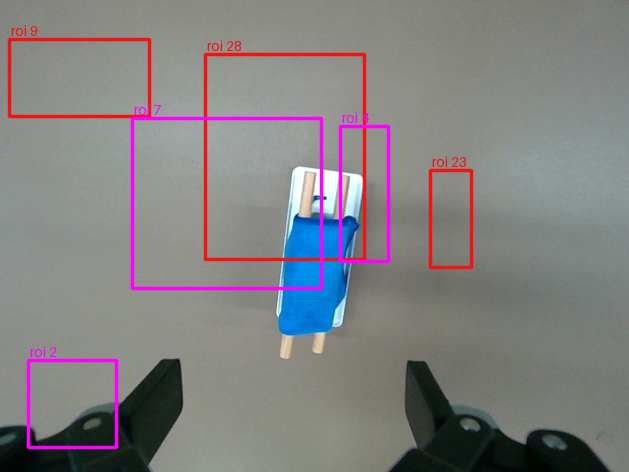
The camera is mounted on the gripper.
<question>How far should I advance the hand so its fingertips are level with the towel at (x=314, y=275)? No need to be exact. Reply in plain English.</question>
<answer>31cm more.</answer>
